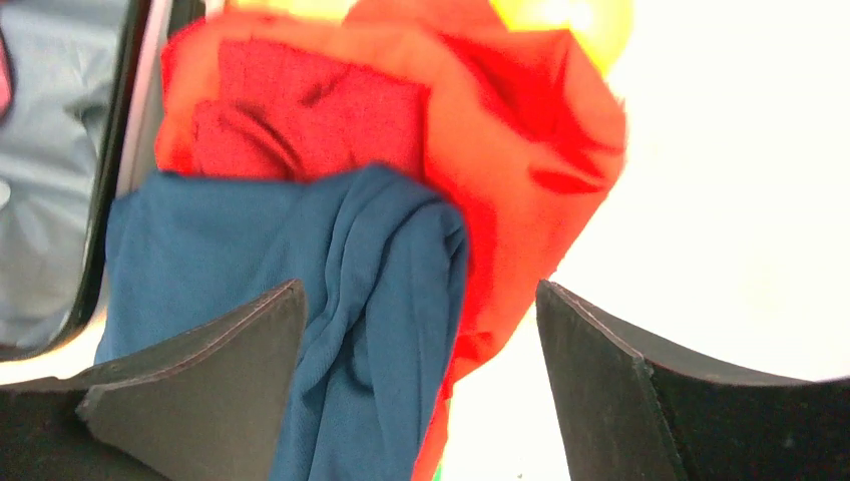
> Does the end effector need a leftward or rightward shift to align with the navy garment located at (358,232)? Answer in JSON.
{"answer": "left"}
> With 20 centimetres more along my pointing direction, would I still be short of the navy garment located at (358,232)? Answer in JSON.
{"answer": false}
